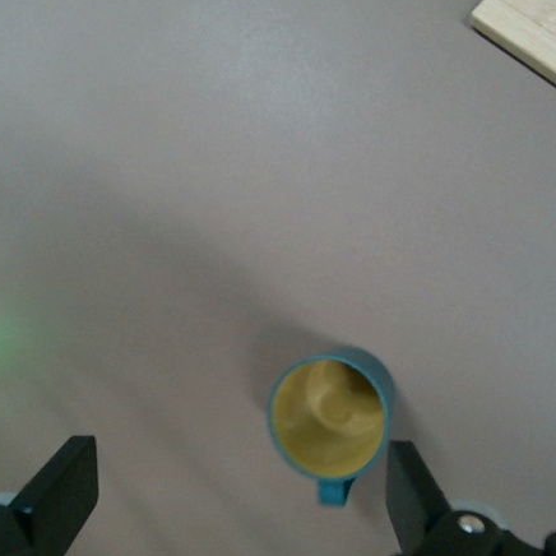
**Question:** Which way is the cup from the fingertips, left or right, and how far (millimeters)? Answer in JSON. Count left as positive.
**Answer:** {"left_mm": -56}

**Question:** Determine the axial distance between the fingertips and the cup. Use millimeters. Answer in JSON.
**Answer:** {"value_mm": 233}

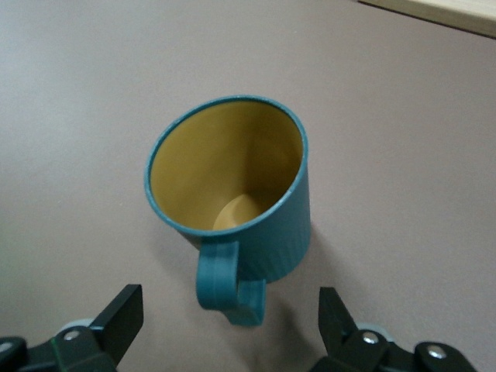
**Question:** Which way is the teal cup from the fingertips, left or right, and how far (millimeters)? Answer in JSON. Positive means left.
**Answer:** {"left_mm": 6}

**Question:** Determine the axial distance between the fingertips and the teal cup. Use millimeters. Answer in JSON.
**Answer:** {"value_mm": 53}

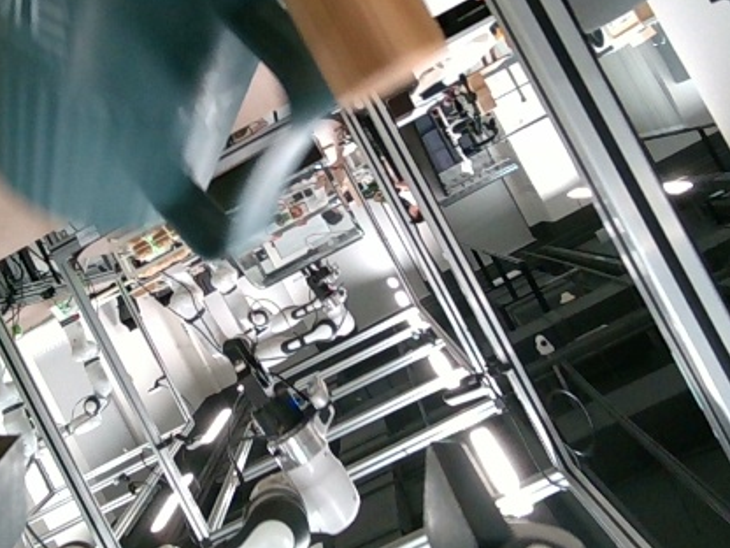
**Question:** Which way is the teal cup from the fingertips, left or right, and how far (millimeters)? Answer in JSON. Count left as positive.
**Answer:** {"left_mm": 22}

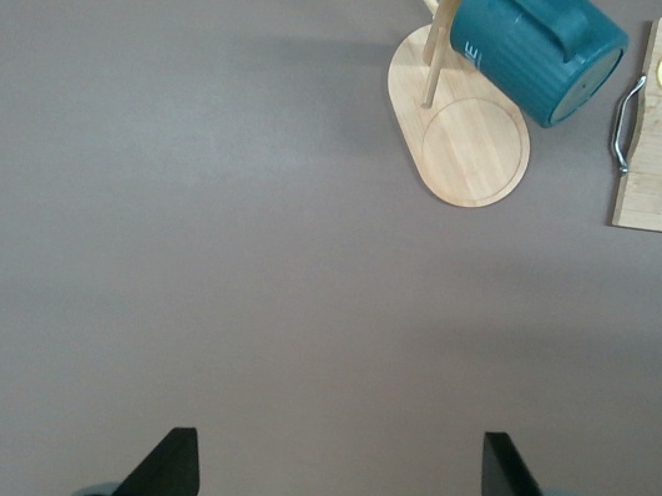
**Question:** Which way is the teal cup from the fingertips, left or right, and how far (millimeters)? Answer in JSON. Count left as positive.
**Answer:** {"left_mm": -108}

